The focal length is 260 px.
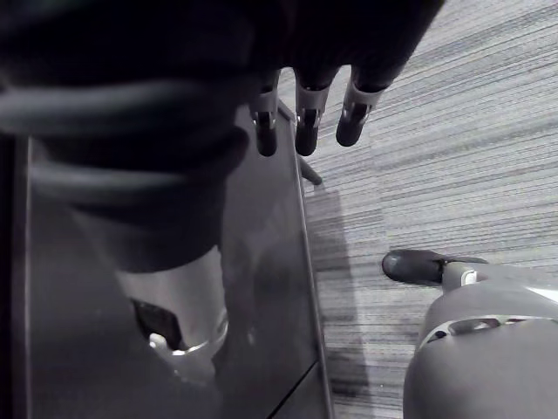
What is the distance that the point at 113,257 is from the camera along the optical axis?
6.3 cm

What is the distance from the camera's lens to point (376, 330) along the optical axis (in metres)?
0.57

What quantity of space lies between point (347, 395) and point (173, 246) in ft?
2.22

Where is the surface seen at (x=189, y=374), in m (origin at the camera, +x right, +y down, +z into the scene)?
(-0.031, 0.058, 0.098)

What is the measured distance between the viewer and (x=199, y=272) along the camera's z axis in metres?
0.07

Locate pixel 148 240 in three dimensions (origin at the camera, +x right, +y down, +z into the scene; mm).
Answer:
(-28, 5, 60)

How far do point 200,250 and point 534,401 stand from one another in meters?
0.13

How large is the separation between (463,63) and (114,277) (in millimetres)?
766

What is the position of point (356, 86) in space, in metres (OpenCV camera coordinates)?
(0.035, -0.054, 0.108)

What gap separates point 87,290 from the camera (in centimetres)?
13.4

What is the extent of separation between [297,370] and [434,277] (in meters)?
0.34

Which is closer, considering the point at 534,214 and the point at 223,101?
the point at 223,101

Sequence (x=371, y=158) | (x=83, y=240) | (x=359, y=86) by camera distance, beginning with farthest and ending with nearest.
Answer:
(x=371, y=158)
(x=83, y=240)
(x=359, y=86)

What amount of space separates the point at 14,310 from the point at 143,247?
3.72 inches

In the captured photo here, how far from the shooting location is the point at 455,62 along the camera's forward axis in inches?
22.95

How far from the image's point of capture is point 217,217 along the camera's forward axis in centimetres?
7.2

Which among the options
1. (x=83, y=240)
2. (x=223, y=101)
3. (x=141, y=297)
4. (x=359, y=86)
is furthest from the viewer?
(x=83, y=240)

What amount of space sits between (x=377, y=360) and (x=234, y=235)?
0.49 metres

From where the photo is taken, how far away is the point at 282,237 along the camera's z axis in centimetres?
35.7

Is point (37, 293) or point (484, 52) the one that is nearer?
point (37, 293)

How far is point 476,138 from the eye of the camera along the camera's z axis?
53.9cm

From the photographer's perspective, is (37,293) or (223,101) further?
(37,293)

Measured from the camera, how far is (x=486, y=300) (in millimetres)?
182
